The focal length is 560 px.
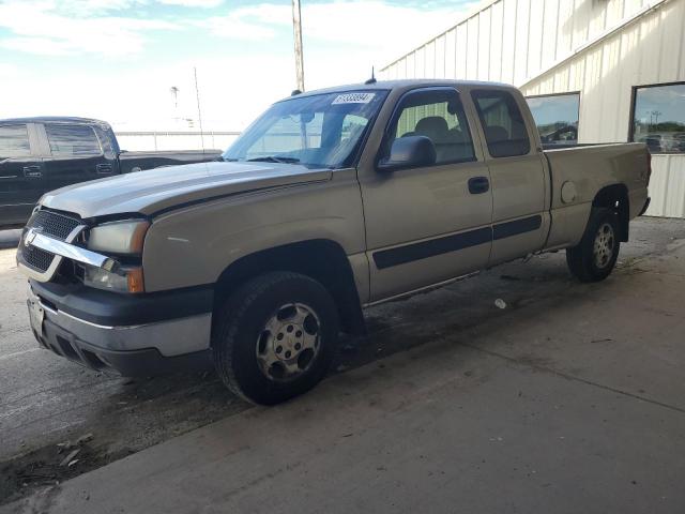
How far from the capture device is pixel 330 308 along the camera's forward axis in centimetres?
349

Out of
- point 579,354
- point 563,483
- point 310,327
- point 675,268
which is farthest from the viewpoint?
point 675,268

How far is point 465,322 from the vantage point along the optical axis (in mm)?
4828

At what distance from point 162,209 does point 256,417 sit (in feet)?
4.37

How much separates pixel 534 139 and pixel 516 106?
330mm

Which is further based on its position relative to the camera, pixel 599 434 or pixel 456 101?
pixel 456 101

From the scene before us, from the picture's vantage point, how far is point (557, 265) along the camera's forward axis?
6.82 meters

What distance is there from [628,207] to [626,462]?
3.96 meters

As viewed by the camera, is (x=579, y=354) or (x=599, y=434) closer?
(x=599, y=434)

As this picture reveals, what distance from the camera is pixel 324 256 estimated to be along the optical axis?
3541 mm

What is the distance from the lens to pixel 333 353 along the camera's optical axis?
11.7 ft

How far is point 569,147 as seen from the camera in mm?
5984

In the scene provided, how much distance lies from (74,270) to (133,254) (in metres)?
0.54

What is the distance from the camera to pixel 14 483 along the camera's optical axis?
8.99ft

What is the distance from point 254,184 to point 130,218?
70 cm

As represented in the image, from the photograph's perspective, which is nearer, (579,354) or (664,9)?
(579,354)

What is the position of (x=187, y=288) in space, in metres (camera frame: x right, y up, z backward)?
(-0.80, -0.16, -2.87)

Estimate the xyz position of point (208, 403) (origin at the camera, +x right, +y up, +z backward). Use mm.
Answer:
(-845, -920, -3516)

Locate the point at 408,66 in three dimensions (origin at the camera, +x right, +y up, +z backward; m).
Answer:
(1.62, 4.67, -13.74)

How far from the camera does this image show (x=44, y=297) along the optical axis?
10.5 feet

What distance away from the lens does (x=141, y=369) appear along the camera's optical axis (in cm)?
282

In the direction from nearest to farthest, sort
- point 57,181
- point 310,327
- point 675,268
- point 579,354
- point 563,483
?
point 563,483 < point 310,327 < point 579,354 < point 675,268 < point 57,181

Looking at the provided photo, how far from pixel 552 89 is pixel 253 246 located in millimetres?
9791
